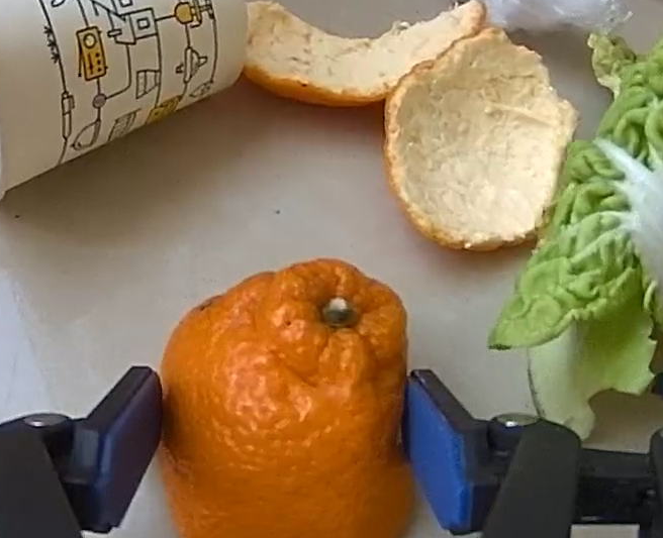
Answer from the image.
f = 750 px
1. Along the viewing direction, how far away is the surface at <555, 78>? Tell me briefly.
Estimated at 27.3 centimeters.
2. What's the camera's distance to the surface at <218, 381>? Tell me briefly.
Close to 14.1 centimeters.
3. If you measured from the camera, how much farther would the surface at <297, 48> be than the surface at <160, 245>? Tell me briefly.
I'd say 5.2 centimeters.
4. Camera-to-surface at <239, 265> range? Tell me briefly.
Estimated at 20.0 centimeters.
